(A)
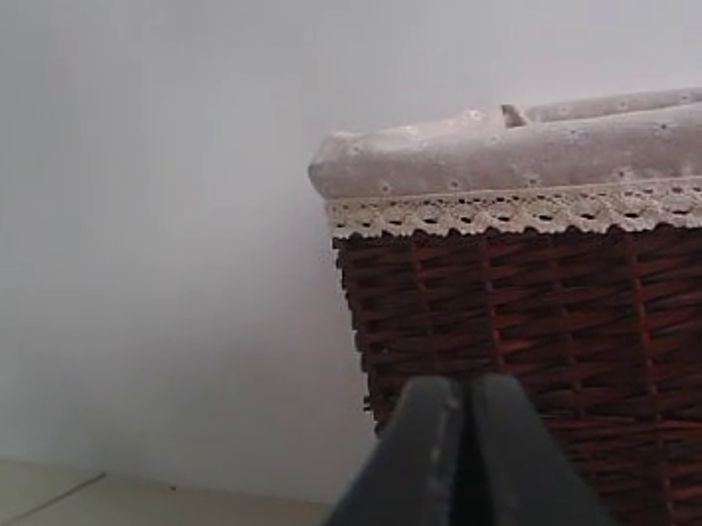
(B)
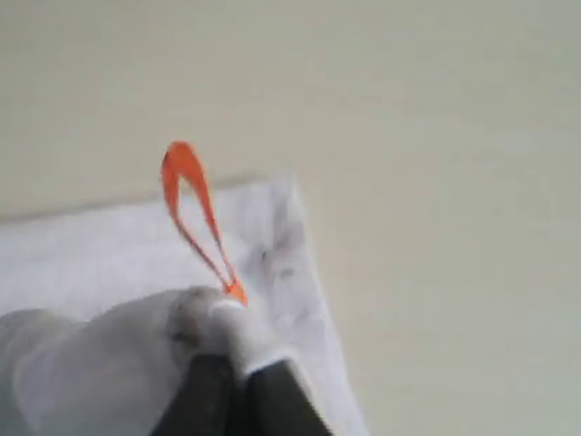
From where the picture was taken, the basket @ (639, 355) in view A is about 20 inches away.
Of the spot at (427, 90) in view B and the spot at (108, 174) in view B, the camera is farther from the spot at (427, 90) in view B.
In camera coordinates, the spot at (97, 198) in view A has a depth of 42 inches.
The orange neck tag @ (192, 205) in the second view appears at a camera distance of 11 inches.
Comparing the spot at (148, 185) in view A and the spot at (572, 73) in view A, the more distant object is the spot at (148, 185) in view A.
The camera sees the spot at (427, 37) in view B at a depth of 14 inches.
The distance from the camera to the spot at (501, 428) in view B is 11 inches.
